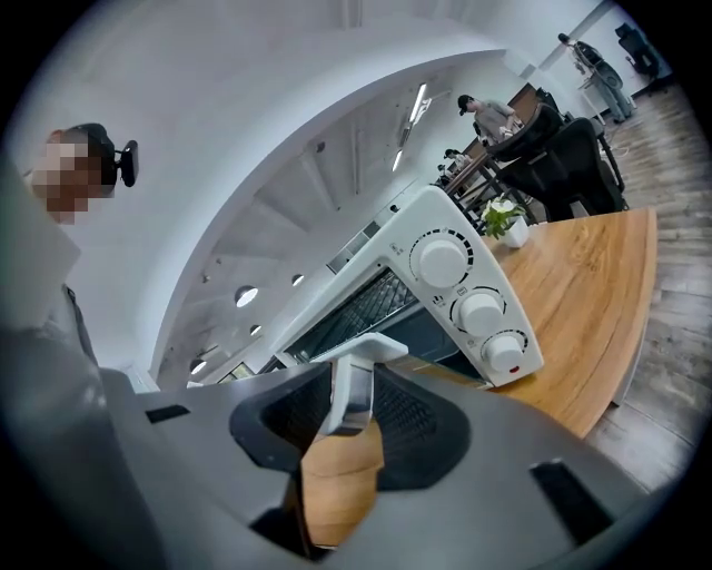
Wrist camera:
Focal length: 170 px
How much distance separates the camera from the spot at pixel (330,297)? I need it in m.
0.210
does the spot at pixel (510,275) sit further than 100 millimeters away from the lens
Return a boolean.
true
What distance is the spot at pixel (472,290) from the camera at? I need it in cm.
13.3
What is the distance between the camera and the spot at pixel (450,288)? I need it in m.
0.142
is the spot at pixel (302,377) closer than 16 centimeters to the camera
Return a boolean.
true
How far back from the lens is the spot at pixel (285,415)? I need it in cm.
6.7
